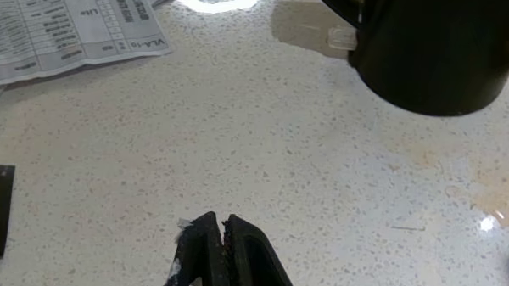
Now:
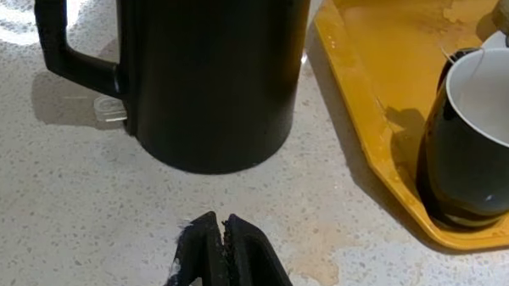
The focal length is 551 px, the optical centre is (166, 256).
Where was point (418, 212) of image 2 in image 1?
out of view
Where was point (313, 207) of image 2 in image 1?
[507, 161]
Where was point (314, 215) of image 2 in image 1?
[506, 167]
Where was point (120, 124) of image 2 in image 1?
[346, 54]
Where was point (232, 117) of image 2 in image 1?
[459, 60]
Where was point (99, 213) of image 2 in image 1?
[314, 119]
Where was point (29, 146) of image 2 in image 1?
[263, 55]
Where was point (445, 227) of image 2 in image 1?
out of view
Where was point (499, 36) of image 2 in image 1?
out of view
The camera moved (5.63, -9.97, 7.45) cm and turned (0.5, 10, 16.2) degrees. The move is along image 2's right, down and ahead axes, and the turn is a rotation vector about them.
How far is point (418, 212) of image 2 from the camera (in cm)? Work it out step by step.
Match in image 1: out of view, so can't triangulate
Depth by eye ≈ 37.6 cm
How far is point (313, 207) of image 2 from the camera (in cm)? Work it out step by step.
Match in image 1: (507, 161)
Lens distortion: small
Without the rotation = (507, 161) rotated by (-0.5, -10, -16.2) degrees = (352, 102)
Parallax in y = 102 - 207 = -105 px
Pixels from centre = 102 - 256 = -154 px
Depth = (focal length × move down - pixels from centre × move ahead) / parallax = (551 × (-9.97) - (-154) × 7.45) / (-105) = (-5493.47 - (-1147.3)) / (-105) = -4346.17 / (-105) = 41.4 cm
